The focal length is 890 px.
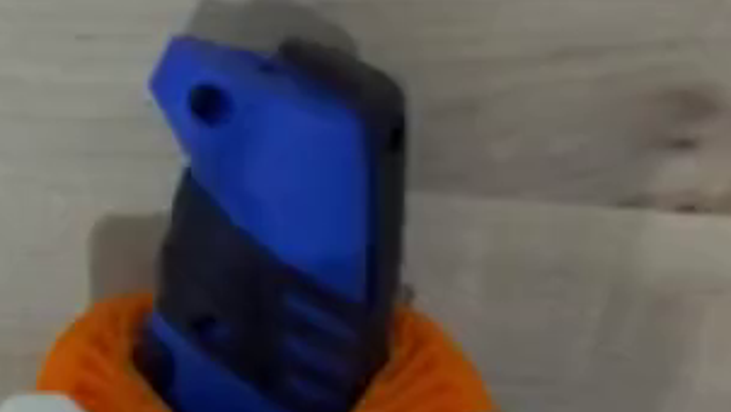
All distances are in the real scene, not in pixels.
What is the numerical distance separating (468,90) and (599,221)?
4.5 cm

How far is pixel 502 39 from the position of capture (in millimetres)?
187

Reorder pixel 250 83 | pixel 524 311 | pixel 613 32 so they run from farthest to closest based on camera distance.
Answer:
1. pixel 524 311
2. pixel 613 32
3. pixel 250 83

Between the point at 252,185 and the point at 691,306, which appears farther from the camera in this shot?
the point at 691,306

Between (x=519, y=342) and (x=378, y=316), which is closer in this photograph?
(x=378, y=316)

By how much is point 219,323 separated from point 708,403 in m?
0.13

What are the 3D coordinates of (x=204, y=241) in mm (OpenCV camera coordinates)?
(-31, 7, 166)

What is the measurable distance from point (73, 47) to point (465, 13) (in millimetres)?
78

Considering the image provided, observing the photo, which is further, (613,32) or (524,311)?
(524,311)

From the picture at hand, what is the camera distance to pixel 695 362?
0.23 meters

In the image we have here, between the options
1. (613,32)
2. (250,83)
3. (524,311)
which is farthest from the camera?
(524,311)

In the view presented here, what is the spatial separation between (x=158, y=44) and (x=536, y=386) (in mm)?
122

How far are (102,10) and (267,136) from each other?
4.3 centimetres

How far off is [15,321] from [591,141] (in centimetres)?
13.4

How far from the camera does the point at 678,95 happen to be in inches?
7.82

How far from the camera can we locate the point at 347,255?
0.17m

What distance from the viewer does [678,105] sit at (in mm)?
199

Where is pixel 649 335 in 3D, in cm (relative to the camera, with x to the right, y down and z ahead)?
(6.7, 3.2, 22.2)

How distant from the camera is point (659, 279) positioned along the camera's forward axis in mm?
216

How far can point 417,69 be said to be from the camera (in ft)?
0.61

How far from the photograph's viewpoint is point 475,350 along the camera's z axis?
0.22 metres

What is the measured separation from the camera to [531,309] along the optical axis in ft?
0.70

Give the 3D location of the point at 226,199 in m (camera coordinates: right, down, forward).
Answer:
(-0.026, -0.001, 0.164)
